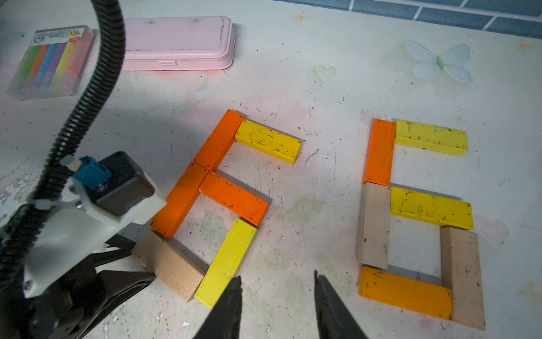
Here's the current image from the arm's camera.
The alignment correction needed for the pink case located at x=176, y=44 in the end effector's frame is 16 cm left and 13 cm up.
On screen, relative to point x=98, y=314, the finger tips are higher.
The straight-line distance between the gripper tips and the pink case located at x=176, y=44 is 37 cm.
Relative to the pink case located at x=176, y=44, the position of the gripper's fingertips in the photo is lower.
